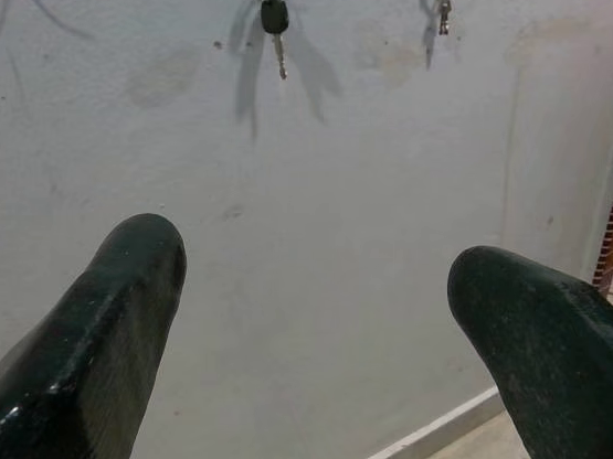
I need the actual distance from the spot at pixel (302, 237) to the spot at pixel (123, 324), not the on-screen one. No need to be exact.
Answer: Estimated: 52 centimetres.
From where this photo was taken, how far away is the spot at pixel (123, 324)? No need to be exact.
Answer: Somewhere near 7 centimetres.
Kindly provide the distance between the spot at pixel (233, 131) and the spot at pixel (55, 9). No need to be exact.
Answer: Just about 19 centimetres.
Compute the depth of the spot at pixel (55, 9) in camera coordinates. No need to be exact.
Answer: Its depth is about 37 centimetres.
Is the camera more than 20 centimetres away from the spot at pixel (302, 237)? Reply YES or NO.
Answer: YES
